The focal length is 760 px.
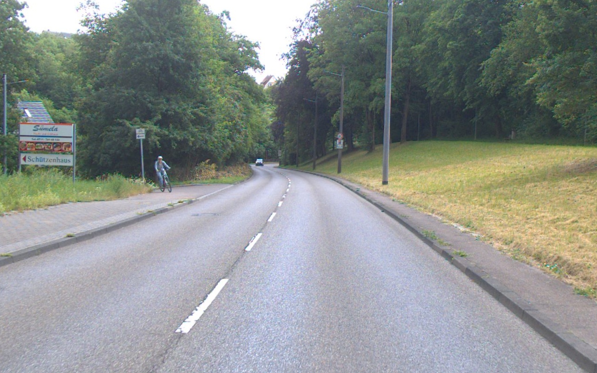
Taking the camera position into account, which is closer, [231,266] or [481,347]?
[481,347]

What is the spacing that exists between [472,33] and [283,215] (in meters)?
49.5

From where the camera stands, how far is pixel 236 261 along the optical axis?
11545 mm

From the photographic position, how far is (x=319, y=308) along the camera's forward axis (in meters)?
8.00

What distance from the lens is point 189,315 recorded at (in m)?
7.59

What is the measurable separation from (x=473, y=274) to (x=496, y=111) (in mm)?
61644

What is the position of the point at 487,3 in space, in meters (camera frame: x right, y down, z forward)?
(16.27, -15.05, 63.97)

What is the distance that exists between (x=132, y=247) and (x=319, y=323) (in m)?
7.03

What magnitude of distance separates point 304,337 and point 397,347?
0.90 metres

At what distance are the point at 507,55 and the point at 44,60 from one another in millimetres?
37835

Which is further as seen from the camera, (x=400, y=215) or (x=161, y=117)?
(x=161, y=117)

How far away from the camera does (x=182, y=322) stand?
738 centimetres

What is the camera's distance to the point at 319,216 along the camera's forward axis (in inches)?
812

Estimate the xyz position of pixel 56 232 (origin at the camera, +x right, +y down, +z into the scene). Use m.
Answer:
(-4.68, 0.85, 15.03)

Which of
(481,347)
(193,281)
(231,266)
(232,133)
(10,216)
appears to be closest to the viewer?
(481,347)

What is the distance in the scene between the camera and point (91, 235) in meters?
15.2

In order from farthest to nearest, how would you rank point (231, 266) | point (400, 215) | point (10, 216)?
point (400, 215), point (10, 216), point (231, 266)

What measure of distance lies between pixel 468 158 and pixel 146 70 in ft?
67.9

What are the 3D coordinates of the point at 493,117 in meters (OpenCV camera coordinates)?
(18.25, -6.19, 69.67)

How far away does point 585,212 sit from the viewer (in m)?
15.9

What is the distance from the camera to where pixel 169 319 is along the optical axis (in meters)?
7.40

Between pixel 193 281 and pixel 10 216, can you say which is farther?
pixel 10 216

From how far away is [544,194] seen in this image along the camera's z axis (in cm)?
2062
